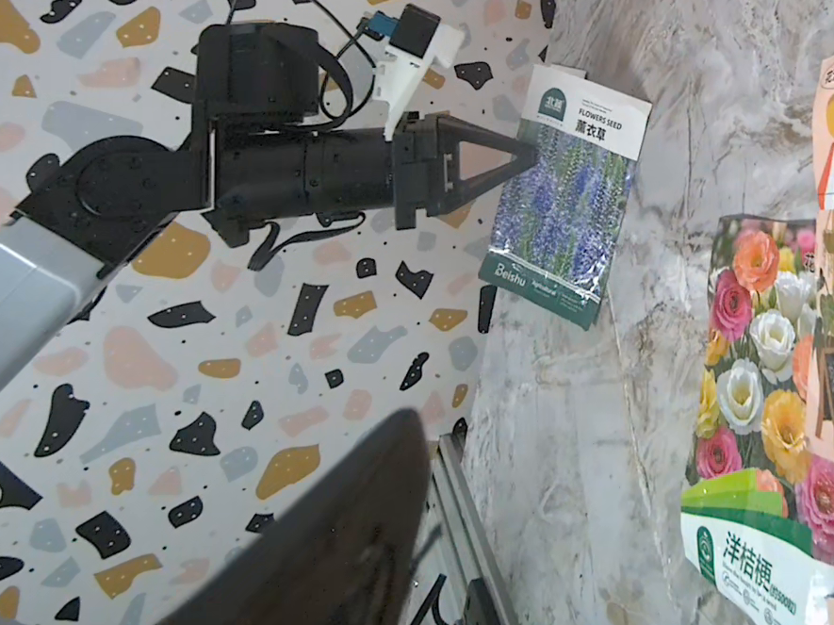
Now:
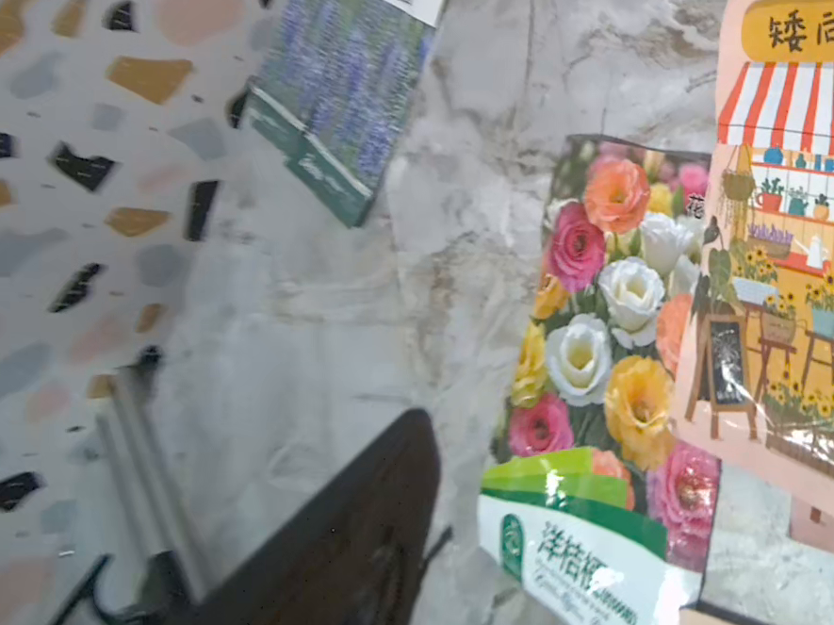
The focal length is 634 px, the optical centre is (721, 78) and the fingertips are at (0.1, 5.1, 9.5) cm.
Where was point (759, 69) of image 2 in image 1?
out of view
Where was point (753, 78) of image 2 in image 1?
out of view
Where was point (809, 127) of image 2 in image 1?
out of view
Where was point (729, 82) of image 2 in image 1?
[822, 160]
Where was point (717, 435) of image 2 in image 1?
out of view
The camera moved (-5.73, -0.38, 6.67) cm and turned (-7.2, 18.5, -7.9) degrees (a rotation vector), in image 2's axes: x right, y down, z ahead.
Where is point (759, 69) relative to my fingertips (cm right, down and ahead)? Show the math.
In image 1: out of view, so can't triangulate
Depth ≈ 23.8 cm
Right of the camera = (x - centre x) × depth / focal length = (759 - 721) × 23.8 / 634 = 1.4 cm
Down from the camera = (y - centre y) × depth / focal length = (69 - 78) × 23.8 / 634 = -0.3 cm
Offset = (right, down, depth) - fingertips = (1.4, -0.3, 23.8) - (0.1, 5.1, 9.5) = (1.3, -5.4, 14.3) cm
Is that point where the fingertips would close? no
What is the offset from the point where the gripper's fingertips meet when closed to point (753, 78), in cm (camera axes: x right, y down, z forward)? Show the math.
In image 1: out of view, so can't triangulate
Depth ≈ 23.9 cm
Right of the camera = (x - centre x) × depth / focal length = (753 - 721) × 23.9 / 634 = 1.2 cm
Down from the camera = (y - centre y) × depth / focal length = (78 - 78) × 23.9 / 634 = 0.0 cm
Offset = (right, down, depth) - fingertips = (1.2, 0.0, 23.9) - (0.1, 5.1, 9.5) = (1.1, -5.1, 14.4) cm
Is that point where the fingertips would close? no
